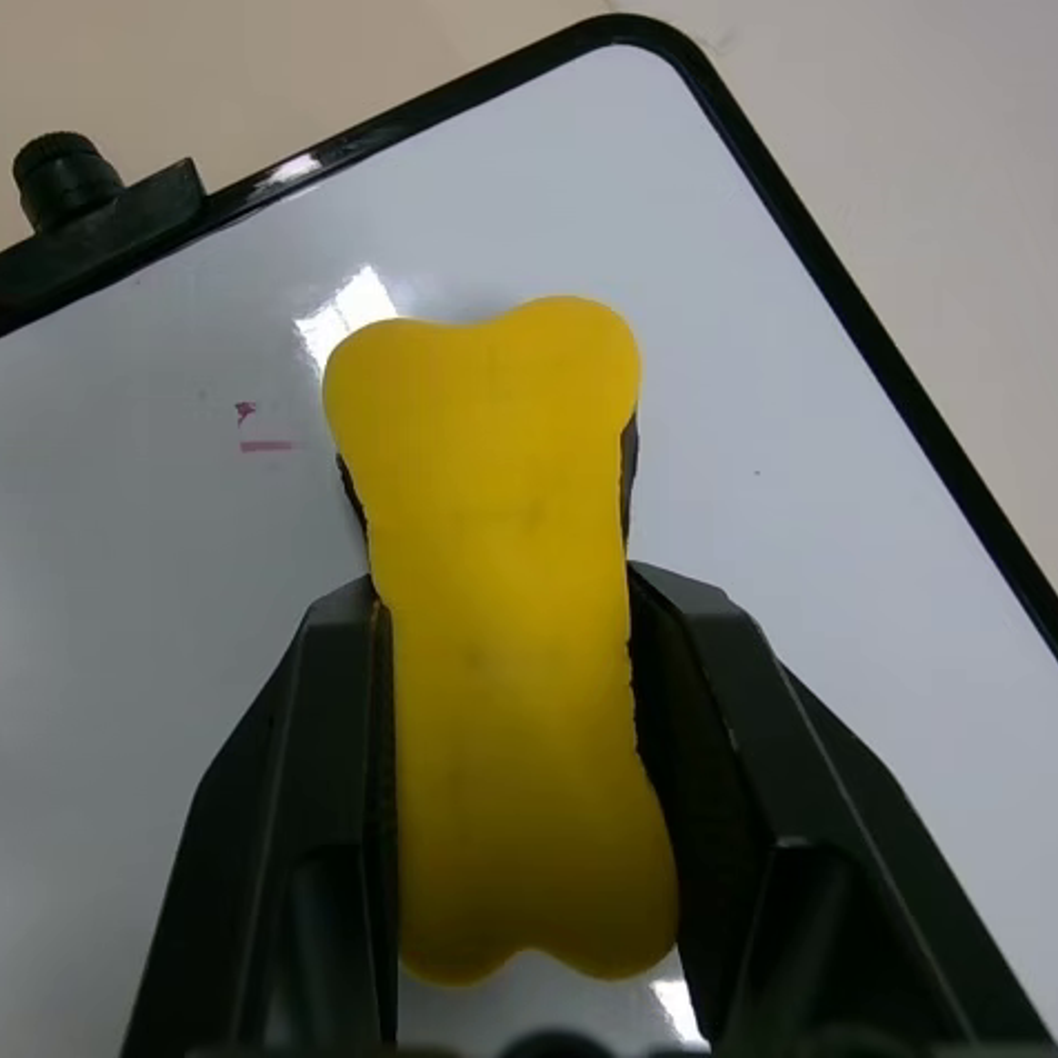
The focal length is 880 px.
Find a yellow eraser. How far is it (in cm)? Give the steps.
Pixel: (503, 659)
Edges: (478, 323), (523, 953)
Apparent size = √((523 - 478)² + (953 - 323)²) = 632 px
Real size ≈ 6.2 cm
Depth = focal length · real size / apparent size = 880 · 6.2 / 632 = 8.6 cm
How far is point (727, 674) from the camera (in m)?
0.07
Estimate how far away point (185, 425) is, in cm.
11.5
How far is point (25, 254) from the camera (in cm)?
10.9
